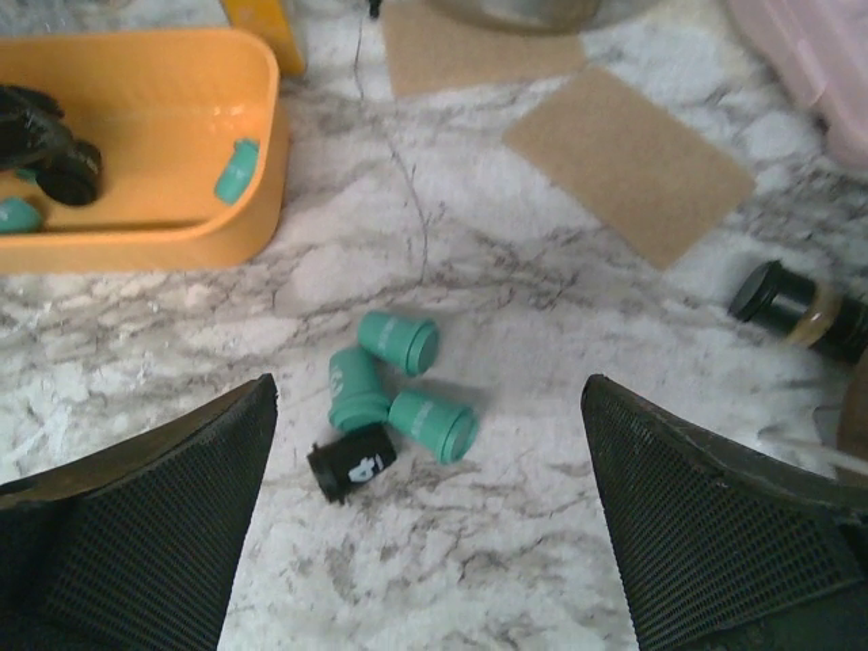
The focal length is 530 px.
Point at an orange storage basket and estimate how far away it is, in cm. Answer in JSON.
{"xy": [164, 101], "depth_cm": 39.9}
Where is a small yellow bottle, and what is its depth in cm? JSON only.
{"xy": [278, 33], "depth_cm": 38.2}
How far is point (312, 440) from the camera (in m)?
0.317
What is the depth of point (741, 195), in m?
0.354
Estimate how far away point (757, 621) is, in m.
0.070
